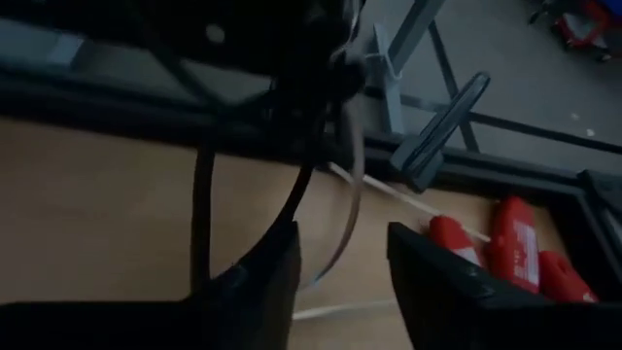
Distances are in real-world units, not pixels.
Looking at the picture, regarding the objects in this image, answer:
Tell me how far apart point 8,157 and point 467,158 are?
0.232 metres

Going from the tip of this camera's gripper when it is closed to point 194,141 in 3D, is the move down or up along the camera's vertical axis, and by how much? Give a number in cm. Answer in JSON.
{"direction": "up", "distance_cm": 3.7}

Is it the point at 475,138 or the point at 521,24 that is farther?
the point at 521,24

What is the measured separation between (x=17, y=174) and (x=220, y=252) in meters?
0.092

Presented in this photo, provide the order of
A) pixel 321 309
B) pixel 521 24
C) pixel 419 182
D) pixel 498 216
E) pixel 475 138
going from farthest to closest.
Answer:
pixel 521 24
pixel 475 138
pixel 498 216
pixel 419 182
pixel 321 309

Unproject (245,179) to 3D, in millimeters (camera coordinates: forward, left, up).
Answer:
(163, 35, -1)

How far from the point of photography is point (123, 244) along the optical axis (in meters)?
0.131

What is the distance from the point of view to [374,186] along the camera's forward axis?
0.598 ft

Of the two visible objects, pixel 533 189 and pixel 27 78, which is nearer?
pixel 27 78

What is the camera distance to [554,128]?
1624mm

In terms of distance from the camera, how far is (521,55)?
1936 mm

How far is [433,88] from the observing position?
145.3 centimetres

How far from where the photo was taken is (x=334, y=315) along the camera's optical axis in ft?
0.458

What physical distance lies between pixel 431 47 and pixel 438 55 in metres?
0.068

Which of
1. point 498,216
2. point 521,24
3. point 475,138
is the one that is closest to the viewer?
point 498,216

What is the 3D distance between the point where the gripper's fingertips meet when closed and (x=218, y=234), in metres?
0.065

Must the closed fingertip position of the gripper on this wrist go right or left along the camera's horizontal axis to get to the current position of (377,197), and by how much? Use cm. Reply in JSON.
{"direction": "right", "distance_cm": 2.6}

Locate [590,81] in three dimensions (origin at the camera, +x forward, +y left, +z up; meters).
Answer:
(2.042, -1.806, 0.625)

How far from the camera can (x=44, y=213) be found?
0.129 metres

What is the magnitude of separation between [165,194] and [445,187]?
155 millimetres

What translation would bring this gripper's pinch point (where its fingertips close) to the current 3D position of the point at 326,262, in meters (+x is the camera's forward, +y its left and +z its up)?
(0.042, 0.005, -0.023)

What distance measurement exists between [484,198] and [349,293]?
111 millimetres

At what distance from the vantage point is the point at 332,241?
15.8 cm

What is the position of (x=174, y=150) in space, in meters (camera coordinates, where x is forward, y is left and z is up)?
(0.160, 0.071, 0.014)

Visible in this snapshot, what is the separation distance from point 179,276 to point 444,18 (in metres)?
2.197

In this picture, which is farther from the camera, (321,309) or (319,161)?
(319,161)

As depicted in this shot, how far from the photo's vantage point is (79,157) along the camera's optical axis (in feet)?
0.476
